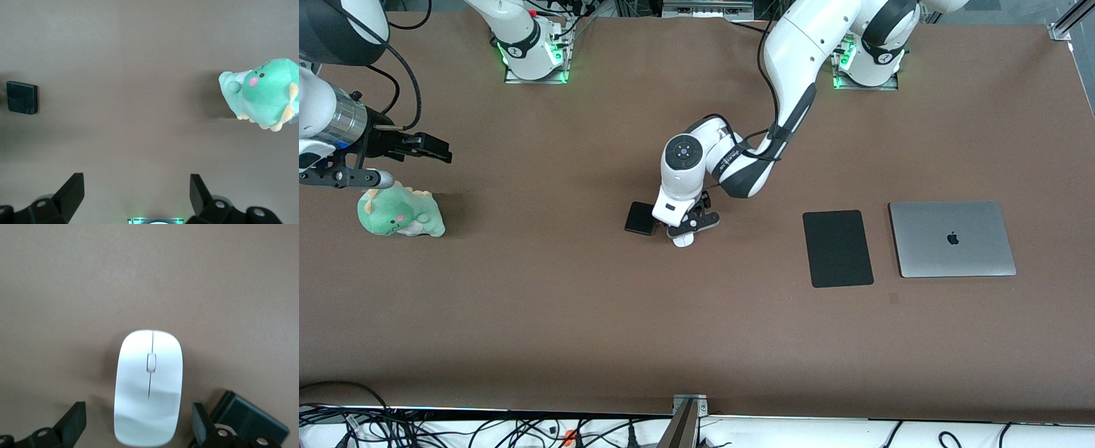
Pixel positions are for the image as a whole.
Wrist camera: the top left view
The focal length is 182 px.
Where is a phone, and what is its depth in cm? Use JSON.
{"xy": [21, 97], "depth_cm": 49.0}
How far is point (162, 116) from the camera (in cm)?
51.0
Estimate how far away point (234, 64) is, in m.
0.461
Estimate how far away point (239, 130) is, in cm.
51.7
